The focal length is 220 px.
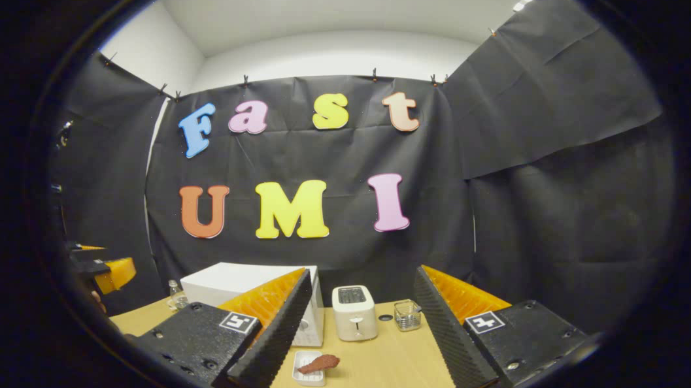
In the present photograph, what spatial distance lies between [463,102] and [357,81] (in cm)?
64.6

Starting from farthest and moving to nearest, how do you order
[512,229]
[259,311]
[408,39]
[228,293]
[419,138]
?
[408,39], [419,138], [512,229], [228,293], [259,311]

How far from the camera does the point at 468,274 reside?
89.7 centimetres

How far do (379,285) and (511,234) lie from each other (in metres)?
0.67

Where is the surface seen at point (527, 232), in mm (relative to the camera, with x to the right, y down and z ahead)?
(703, 178, 567)

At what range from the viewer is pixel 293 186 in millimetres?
1000

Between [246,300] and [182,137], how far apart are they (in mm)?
1215

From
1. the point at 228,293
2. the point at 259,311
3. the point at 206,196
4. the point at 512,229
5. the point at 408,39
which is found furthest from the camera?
the point at 408,39

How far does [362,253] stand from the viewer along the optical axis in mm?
949

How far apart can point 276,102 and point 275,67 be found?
19.04 inches

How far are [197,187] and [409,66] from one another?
169.5 cm

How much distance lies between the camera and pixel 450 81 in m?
1.00

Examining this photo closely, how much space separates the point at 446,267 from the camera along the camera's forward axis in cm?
91.6

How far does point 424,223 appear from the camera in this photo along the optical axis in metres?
0.97

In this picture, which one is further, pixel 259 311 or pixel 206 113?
pixel 206 113

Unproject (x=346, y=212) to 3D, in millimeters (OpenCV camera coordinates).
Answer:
(6, 100, 982)

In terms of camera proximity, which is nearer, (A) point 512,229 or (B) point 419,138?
(A) point 512,229

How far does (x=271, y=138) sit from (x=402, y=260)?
0.97 m

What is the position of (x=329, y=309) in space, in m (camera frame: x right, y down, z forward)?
(-0.079, 0.578, 0.794)

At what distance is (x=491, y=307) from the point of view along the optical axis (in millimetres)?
74

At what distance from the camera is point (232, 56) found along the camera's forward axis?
4.438 ft

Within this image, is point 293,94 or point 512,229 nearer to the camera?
point 512,229

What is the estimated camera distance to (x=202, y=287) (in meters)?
0.49
